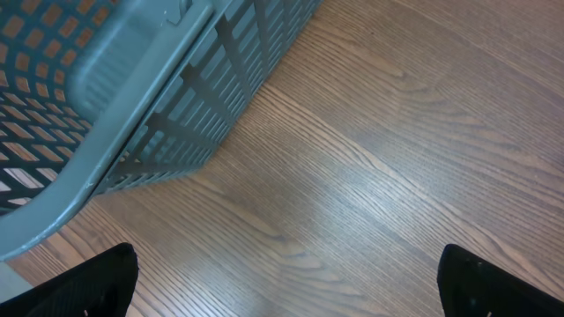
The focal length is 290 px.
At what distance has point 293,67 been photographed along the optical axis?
0.41 meters

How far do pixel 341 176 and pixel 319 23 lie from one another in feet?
0.74

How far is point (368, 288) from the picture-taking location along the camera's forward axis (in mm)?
377

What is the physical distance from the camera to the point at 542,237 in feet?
1.22

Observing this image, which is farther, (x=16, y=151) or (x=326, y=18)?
(x=326, y=18)

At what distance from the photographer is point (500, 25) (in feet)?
1.32

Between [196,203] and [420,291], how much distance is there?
325 millimetres

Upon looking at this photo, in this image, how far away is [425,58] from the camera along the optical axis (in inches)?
15.88

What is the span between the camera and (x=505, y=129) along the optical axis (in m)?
0.39

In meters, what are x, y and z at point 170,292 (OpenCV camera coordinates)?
(-0.156, 0.184, 0.392)

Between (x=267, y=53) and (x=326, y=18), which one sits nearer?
(x=267, y=53)

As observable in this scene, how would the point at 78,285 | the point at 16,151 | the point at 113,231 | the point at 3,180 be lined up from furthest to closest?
1. the point at 113,231
2. the point at 16,151
3. the point at 3,180
4. the point at 78,285

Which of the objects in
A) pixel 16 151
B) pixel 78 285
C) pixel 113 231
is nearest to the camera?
pixel 78 285

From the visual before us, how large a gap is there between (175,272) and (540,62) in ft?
1.92

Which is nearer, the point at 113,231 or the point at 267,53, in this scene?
the point at 267,53

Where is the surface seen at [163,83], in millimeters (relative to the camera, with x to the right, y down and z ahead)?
(-60, -38, 142)

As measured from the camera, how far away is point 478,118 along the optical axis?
0.39 meters

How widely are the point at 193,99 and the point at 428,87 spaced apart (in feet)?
1.10

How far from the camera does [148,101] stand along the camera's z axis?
0.14 metres

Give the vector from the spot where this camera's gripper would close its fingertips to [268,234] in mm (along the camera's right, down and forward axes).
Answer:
(-20, 69, 297)

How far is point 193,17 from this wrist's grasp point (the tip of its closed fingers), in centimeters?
12.1

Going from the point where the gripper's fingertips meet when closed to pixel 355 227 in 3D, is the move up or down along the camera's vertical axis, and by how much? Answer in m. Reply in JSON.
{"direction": "down", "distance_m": 0.058}

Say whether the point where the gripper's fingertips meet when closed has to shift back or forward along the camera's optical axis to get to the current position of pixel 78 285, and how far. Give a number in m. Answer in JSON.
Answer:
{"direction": "back", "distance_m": 0.028}

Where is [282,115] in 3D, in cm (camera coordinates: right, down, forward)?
(-0.1, -6.2, 40.7)

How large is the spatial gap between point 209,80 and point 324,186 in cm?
23.6

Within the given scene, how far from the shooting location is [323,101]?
0.41m

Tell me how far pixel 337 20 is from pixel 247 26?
0.855ft
